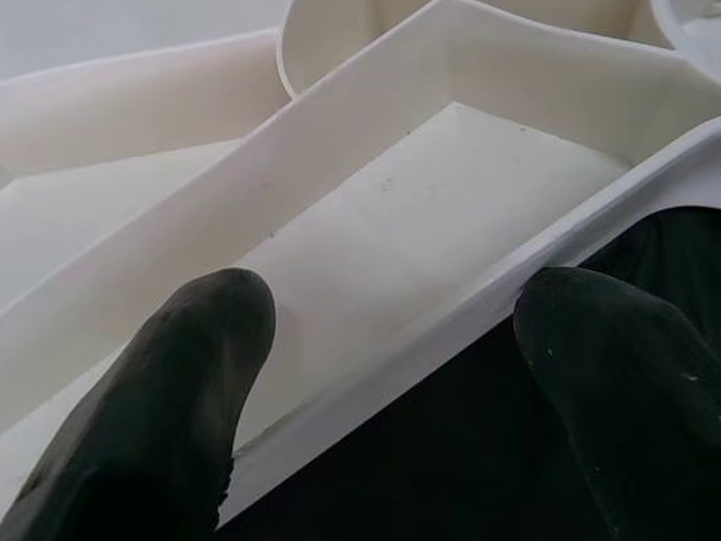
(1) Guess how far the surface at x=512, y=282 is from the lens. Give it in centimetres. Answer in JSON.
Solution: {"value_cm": 9.7}
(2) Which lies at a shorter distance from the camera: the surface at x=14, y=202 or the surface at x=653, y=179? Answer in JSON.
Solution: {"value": "surface at x=653, y=179"}
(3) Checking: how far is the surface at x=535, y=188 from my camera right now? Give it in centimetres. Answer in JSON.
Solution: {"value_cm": 12.3}
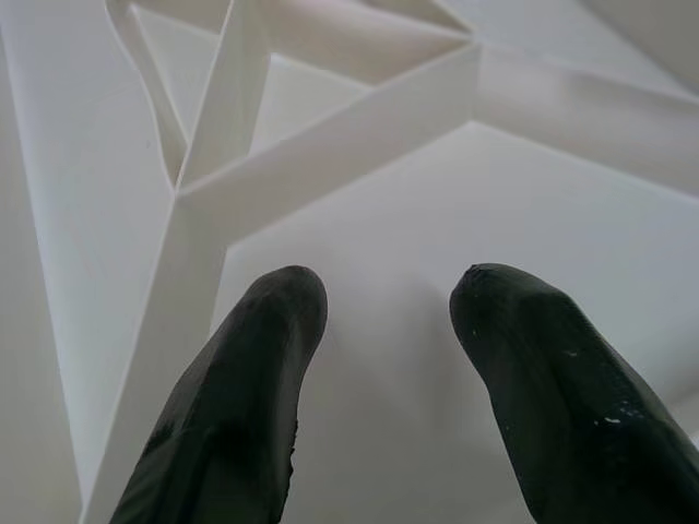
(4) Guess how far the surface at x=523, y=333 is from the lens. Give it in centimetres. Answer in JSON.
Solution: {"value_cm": 7.0}
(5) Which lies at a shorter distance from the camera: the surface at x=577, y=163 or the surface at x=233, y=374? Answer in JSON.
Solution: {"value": "surface at x=233, y=374"}
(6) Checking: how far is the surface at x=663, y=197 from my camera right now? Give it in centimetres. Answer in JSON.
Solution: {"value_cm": 13.2}
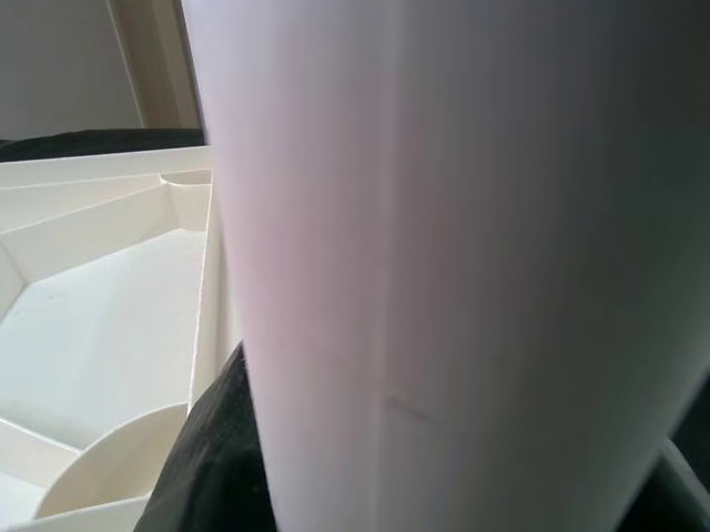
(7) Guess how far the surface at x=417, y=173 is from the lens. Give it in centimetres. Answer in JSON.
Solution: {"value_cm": 4.8}
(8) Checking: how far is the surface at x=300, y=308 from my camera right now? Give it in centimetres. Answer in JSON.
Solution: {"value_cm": 6.1}
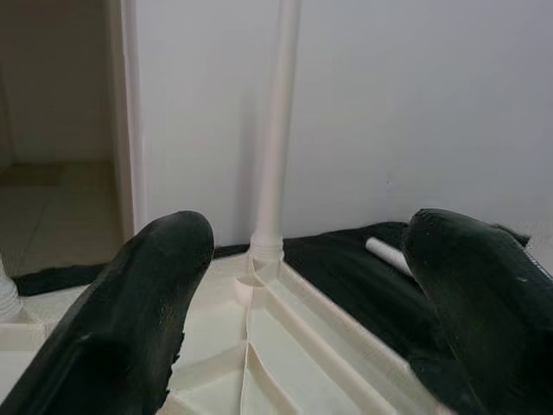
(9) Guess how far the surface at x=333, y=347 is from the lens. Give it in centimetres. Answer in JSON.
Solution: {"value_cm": 37.2}
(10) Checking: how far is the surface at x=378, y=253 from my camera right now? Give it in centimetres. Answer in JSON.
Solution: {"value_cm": 62.1}
